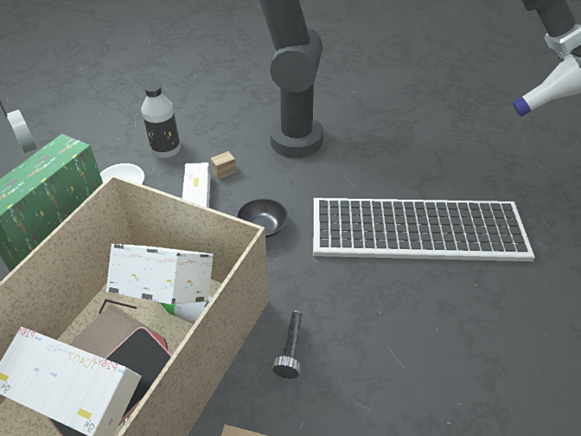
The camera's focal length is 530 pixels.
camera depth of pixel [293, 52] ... 92 cm
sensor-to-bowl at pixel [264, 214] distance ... 97 cm
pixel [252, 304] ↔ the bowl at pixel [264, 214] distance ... 24 cm
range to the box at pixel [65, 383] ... 62 cm
